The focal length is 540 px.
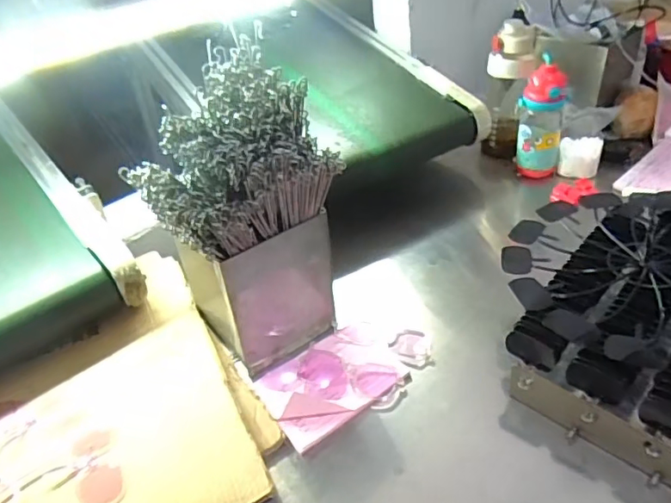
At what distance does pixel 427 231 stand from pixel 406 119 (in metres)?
0.265

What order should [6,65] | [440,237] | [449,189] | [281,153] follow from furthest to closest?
[6,65] → [449,189] → [440,237] → [281,153]

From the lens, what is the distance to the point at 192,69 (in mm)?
1021

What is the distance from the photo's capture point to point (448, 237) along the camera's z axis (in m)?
0.956

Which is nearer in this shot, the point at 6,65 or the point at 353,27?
the point at 353,27

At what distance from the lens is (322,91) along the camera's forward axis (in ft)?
3.462

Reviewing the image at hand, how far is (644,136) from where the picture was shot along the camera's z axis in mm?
1096

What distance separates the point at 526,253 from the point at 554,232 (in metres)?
0.063

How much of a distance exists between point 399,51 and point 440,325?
724 mm

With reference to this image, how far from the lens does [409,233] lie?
3.785 ft

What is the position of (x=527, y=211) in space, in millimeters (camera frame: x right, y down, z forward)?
(380, -79, 1063)

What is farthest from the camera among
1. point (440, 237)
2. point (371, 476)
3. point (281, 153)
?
point (440, 237)

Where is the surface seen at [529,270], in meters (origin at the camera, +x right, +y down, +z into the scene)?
(0.251, 0.025, 0.696)

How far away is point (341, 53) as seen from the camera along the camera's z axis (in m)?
1.184

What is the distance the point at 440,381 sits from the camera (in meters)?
0.694

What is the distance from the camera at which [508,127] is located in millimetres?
1145

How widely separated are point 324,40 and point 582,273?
81.0cm

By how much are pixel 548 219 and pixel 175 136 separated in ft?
1.749

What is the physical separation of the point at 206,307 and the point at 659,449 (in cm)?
58.5

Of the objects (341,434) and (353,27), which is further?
(353,27)

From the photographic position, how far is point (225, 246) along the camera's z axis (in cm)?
59.0

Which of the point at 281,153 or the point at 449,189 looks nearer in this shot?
the point at 281,153

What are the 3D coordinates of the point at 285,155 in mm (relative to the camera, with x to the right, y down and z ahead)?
(-49, -93, 520)
